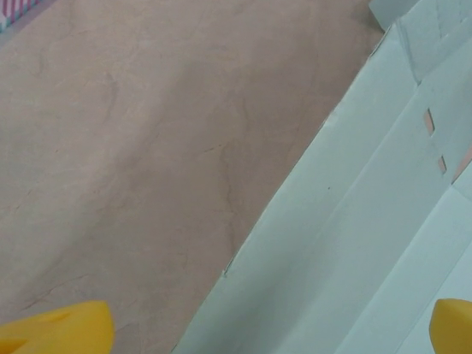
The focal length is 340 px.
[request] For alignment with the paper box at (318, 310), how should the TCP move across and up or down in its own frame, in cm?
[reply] right by 2.5 centimetres, down by 5.9 centimetres
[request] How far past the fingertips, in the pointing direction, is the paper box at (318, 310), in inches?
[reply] 2.4 inches
